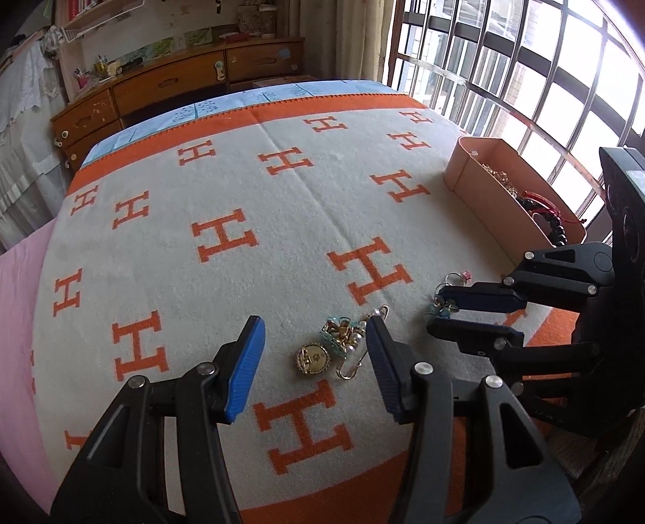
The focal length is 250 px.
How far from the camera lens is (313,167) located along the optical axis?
0.241 m

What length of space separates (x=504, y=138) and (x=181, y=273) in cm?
80.7

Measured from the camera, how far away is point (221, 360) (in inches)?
3.29

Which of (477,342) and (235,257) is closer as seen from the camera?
(477,342)

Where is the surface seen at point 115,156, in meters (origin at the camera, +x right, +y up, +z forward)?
(-0.316, 0.152, 0.272)

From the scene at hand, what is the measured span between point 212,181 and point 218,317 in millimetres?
143

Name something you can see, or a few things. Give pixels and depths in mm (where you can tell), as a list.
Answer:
- peach cardboard box (476,189): 202 mm
- wooden dresser (169,81): 686 mm
- pearl safety-pin brooch (363,343)
- round gold pendant (312,358): 131 mm
- teal-and-gold charm (336,332): 131 mm

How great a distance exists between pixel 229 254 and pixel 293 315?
0.068 metres

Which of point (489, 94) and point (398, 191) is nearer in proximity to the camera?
point (398, 191)

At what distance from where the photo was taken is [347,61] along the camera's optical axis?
62.6cm

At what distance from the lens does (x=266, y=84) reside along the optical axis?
72.3 centimetres

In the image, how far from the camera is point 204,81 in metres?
0.764

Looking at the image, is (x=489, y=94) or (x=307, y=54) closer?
(x=489, y=94)

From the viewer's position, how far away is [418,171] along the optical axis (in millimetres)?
250

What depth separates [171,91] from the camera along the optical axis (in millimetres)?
725

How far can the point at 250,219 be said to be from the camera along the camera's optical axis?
196 millimetres

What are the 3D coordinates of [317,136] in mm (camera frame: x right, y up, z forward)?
(2, 143, 282)

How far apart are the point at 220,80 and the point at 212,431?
1.128m
